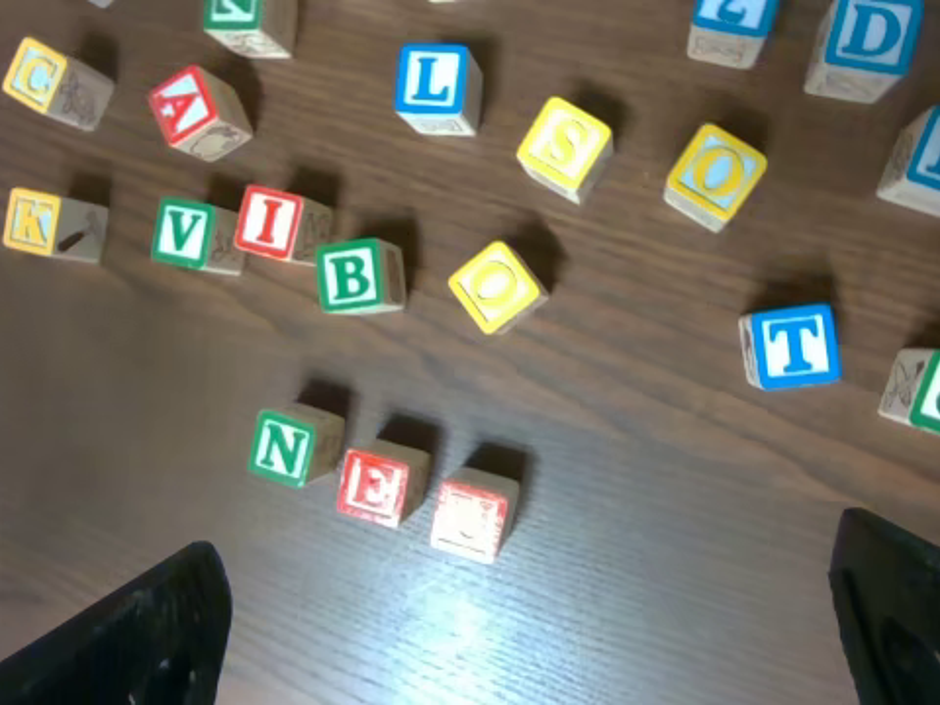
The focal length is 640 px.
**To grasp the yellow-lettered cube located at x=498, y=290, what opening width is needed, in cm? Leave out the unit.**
3.1

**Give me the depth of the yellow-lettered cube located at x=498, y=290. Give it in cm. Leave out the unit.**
26.8

